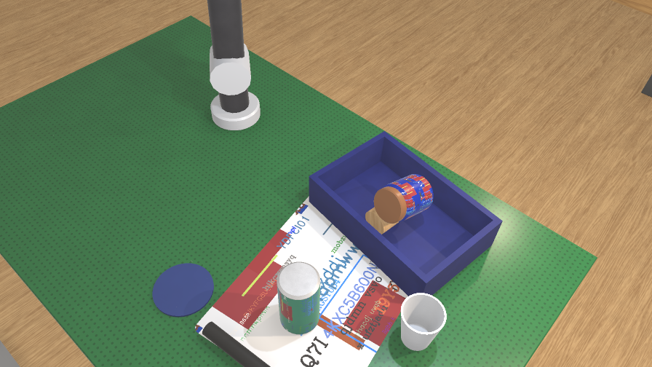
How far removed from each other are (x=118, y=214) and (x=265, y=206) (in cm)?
28.2

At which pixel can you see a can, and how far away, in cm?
[298, 297], 77.9 cm

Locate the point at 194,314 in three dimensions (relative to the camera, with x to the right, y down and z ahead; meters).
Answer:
(-0.220, 0.219, 0.888)

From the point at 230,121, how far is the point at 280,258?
1.185 feet

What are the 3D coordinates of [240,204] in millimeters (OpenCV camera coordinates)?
(-169, 41, 1048)

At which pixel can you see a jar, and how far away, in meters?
(403,199), 0.901 meters

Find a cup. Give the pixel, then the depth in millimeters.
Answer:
(421,320), 872 millimeters

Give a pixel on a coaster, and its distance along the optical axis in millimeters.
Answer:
[183,290], 913 millimeters

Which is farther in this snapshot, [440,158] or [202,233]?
[440,158]

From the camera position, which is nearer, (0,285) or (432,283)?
(432,283)

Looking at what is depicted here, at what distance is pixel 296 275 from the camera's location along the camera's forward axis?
0.801 metres

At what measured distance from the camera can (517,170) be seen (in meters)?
2.055

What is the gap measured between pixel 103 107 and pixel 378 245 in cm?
74.1

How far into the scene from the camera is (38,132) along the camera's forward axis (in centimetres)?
117.0

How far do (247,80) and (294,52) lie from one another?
1499 millimetres

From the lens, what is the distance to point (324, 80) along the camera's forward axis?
7.870 ft

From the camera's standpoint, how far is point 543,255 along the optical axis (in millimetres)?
984

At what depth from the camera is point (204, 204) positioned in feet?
3.431

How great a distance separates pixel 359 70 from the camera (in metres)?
2.456

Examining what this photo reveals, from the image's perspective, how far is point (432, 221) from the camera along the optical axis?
102.6 centimetres

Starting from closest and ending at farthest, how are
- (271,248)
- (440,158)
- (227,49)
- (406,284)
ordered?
(406,284) → (271,248) → (227,49) → (440,158)
